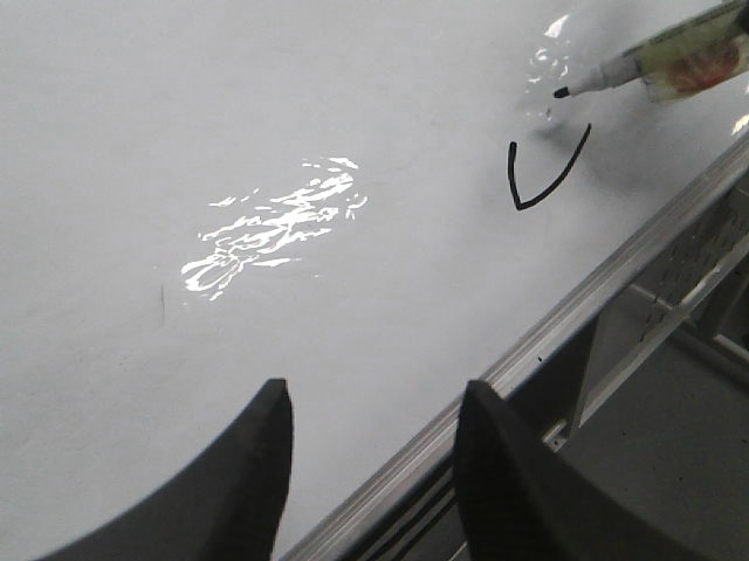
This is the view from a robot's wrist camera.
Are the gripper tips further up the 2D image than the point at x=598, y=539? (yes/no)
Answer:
Yes.
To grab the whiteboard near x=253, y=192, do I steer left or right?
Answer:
Left.
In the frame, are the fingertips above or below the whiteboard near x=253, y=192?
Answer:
Below.
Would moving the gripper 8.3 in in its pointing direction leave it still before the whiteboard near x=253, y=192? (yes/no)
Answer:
No.
